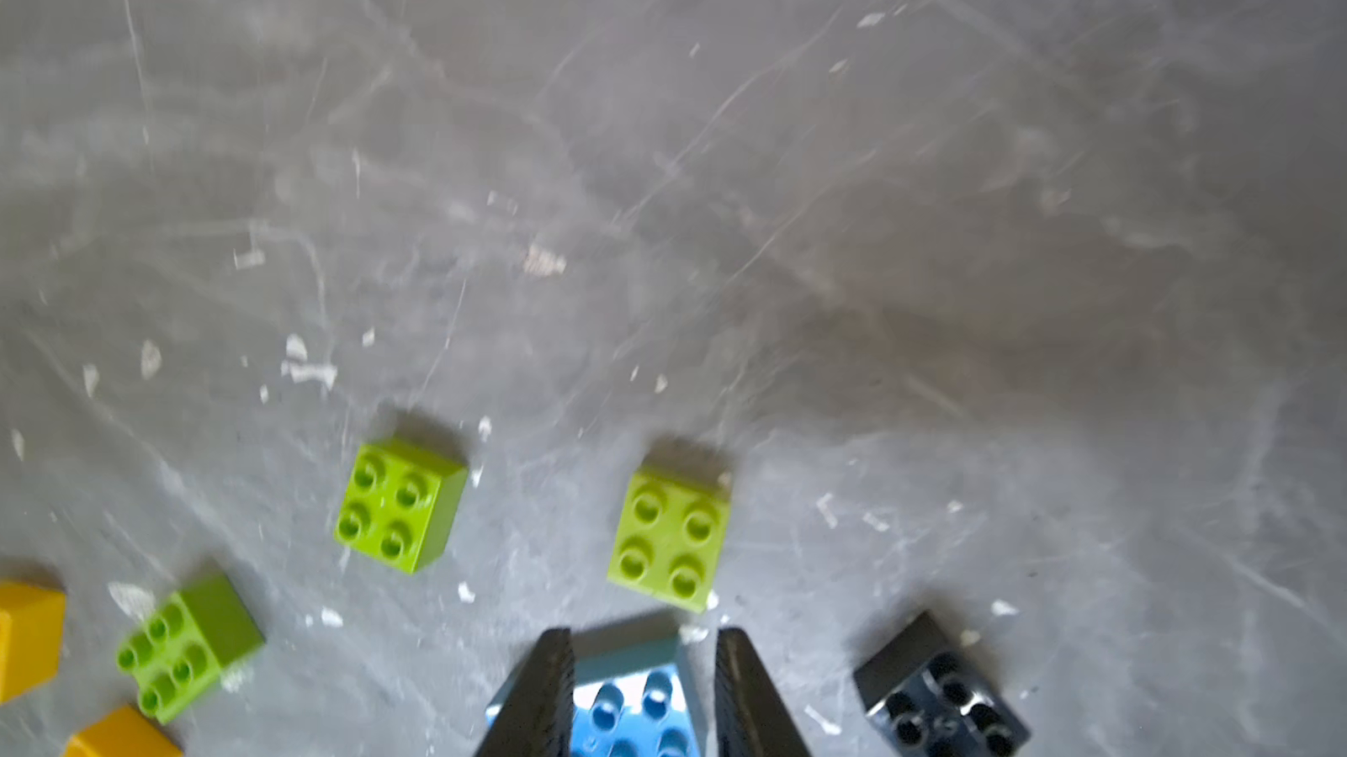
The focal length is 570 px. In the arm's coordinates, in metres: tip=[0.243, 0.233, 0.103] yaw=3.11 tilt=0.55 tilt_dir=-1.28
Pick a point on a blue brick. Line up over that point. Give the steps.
Blue brick: pixel (637, 728)
Where the gripper would land: (683, 529)
Gap right in the image ~ -0.014 m
Gap up in the image ~ -0.057 m
Image right, in the arm's axes = (cos(yaw), sin(yaw)) = (cos(3.11), sin(3.11)) = (-1.000, 0.032)
Image up, in the arm's axes = (-sin(yaw), cos(yaw)) = (-0.032, -1.000)
Move = gap right * image right + gap up * image up = -0.014 * (-1.000, 0.032) + (-0.057) * (-0.032, -1.000) = (0.016, 0.057) m
Goal = tip + move = (0.243, 0.233) + (0.016, 0.057) = (0.259, 0.290) m
Distance to move = sqrt(0.016**2 + 0.057**2) = 0.059 m
Already lined up (within 0.02 m)? 0.059 >= 0.02, so no
